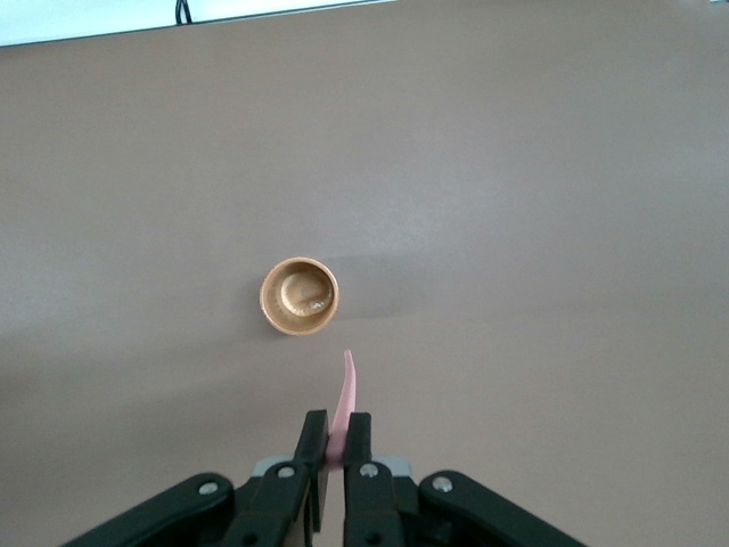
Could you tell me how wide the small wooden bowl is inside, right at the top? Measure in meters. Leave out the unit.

0.074

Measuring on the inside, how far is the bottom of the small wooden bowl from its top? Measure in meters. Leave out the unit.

0.105

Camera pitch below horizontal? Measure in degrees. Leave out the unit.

87

